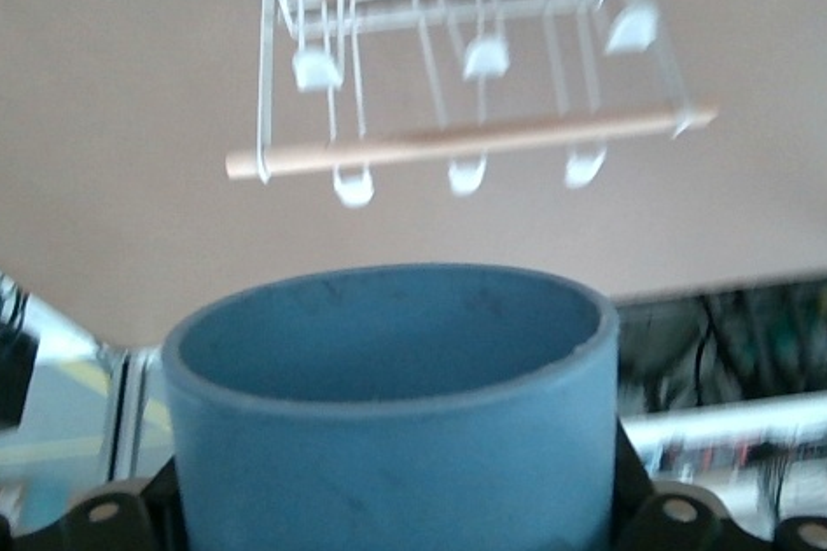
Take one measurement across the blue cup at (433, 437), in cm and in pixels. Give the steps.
Real size: about 7.1 cm
Opposite edges: (173, 437), (614, 437)
Size in pixels = 614 - 173 = 441 px
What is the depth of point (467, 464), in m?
0.092
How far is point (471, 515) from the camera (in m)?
0.093
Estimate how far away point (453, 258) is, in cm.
84.4
